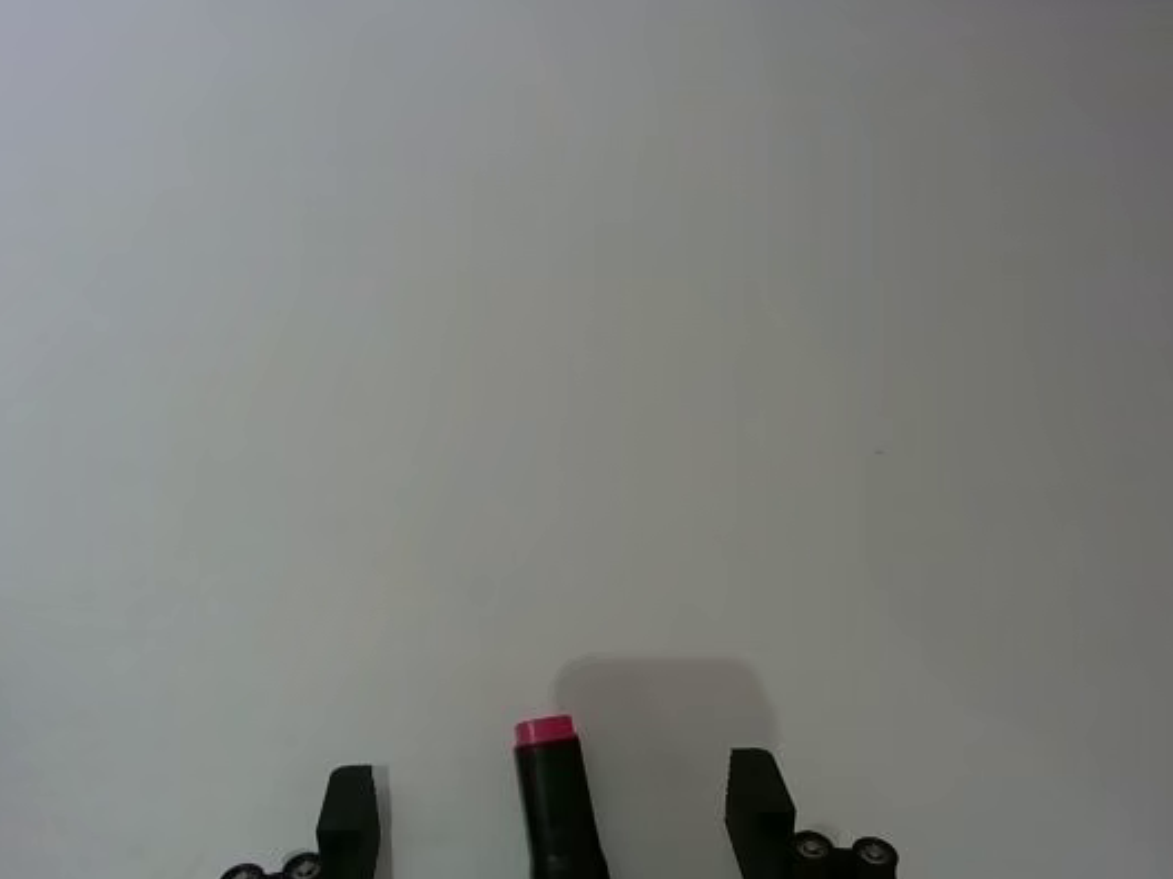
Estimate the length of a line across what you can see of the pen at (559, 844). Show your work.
Real size ≈ 1.5 cm
Opposite edges: (529, 849), (599, 839)
Size in pixels = √((599 - 529)² + (849 - 839)²) = 71 px
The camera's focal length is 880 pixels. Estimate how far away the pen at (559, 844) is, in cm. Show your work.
Distance = focal length · real size / size in pixels = 880 · 1.5 / 71 = 18.6 cm
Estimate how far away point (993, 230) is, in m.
0.277
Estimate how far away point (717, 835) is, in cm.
20.0
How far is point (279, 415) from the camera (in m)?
0.222
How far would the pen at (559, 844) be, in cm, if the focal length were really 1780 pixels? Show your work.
Distance = focal length · real size / size in pixels = 1780 · 1.5 / 71 = 37.6 cm
